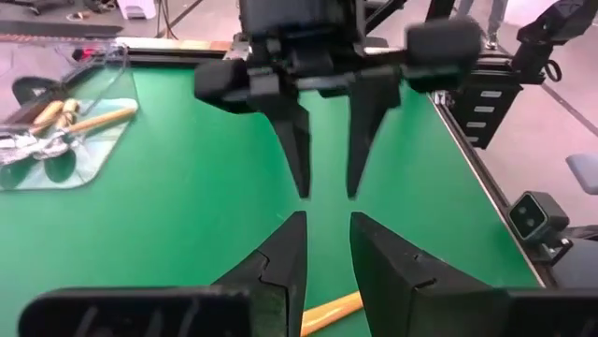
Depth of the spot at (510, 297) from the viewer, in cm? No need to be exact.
4
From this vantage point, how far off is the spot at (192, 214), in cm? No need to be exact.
37
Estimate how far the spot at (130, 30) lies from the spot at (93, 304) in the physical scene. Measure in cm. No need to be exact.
379
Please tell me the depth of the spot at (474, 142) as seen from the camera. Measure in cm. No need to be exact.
78
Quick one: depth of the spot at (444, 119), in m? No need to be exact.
0.56
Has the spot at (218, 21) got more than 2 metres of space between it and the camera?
Yep.
